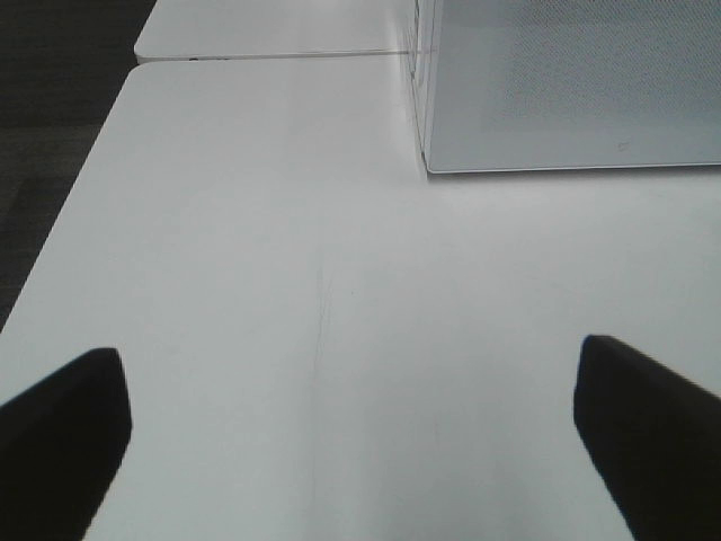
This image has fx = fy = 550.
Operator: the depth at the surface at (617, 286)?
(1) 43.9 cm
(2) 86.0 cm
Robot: 1
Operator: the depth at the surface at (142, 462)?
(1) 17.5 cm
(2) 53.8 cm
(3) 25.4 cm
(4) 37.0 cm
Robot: 4
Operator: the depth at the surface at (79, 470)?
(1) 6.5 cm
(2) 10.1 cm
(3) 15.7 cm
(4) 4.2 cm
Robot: 2
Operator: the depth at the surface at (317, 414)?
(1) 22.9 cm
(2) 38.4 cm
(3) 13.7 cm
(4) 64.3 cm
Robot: 2
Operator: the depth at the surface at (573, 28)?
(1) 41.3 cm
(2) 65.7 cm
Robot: 1
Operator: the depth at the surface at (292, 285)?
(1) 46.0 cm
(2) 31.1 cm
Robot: 1
